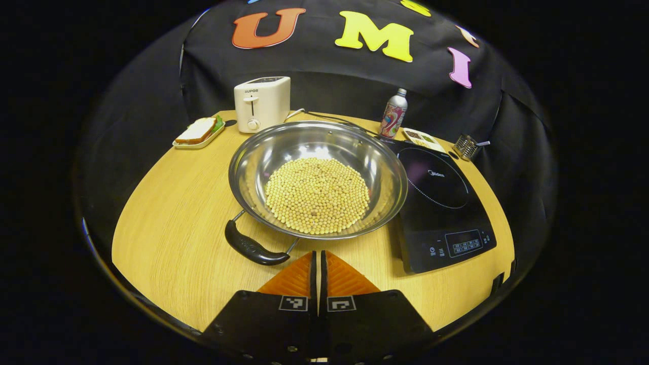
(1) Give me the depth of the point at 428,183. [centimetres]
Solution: It's 26.1 cm away.
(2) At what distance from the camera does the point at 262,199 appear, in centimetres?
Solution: It's about 23.0 cm away.
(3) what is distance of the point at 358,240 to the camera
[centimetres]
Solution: It's roughly 21.5 cm from the lens.
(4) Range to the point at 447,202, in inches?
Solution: 9.1 in, roughly.
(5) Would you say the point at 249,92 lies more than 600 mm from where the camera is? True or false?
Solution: false
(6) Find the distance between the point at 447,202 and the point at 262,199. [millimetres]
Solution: Straight line: 316 mm.
